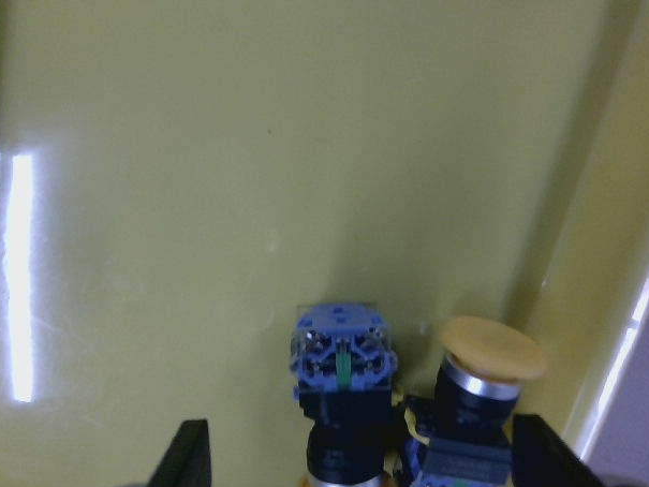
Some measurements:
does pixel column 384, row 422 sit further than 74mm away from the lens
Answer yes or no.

Yes

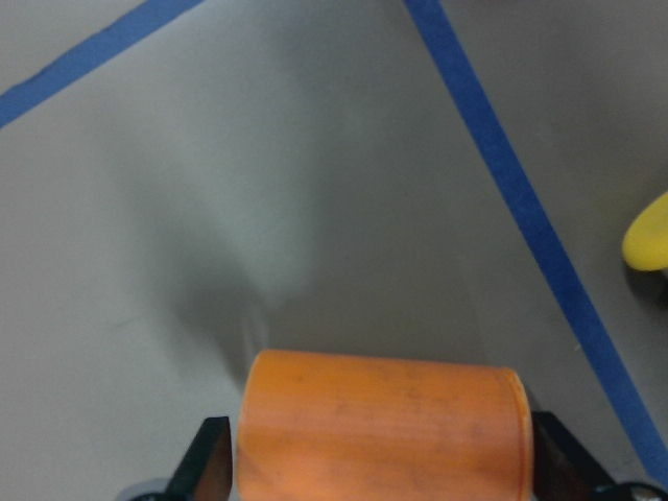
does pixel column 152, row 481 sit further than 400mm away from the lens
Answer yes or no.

No

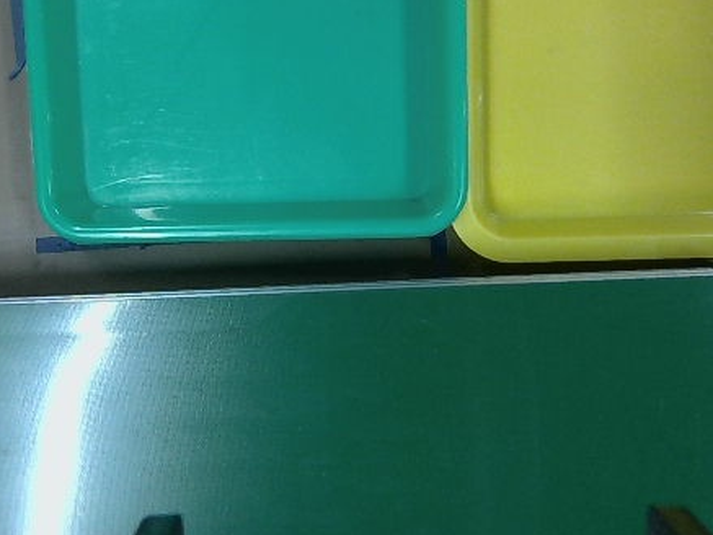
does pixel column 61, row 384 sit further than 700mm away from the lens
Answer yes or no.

No

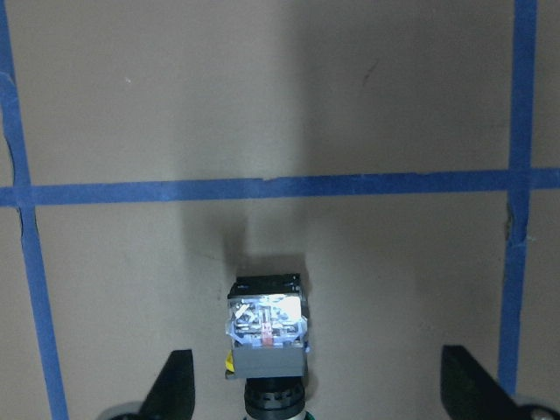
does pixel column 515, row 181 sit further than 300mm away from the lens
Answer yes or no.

No

